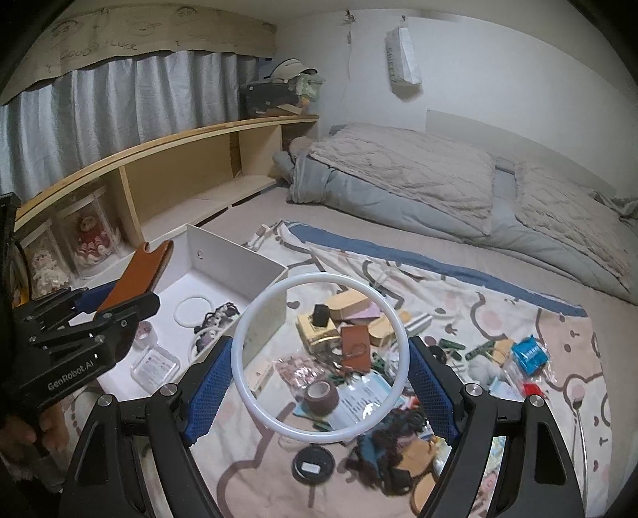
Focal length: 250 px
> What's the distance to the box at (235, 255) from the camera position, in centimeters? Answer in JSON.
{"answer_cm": 40.7}
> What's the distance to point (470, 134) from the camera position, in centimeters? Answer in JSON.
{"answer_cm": 81.9}
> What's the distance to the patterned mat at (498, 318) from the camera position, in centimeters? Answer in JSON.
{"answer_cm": 39.5}
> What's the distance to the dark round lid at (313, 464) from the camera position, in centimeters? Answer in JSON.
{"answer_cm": 21.8}
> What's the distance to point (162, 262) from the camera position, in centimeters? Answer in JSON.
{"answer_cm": 16.0}
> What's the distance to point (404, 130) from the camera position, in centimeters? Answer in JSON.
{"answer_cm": 89.2}
